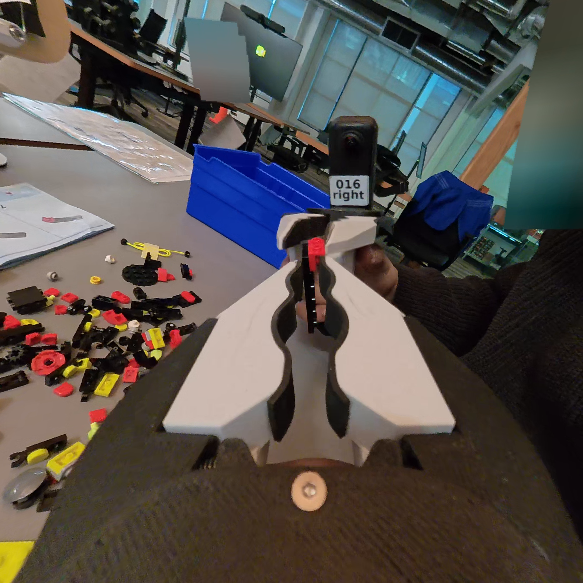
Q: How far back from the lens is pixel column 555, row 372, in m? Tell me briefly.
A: The camera is separated from pixel column 555, row 372 by 0.188 m.
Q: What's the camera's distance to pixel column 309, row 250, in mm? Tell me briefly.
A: The camera sees pixel column 309, row 250 at a depth of 146 mm.
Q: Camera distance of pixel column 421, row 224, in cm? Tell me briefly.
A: Measured from the camera, pixel column 421, row 224 is 241.8 cm away.
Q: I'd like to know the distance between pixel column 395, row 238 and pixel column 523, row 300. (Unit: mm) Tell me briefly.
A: The distance of pixel column 395, row 238 from pixel column 523, row 300 is about 2441 mm.
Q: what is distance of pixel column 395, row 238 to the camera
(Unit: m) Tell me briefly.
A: The estimated depth of pixel column 395, row 238 from the camera is 2.526 m.
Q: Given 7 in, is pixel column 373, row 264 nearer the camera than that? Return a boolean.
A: False
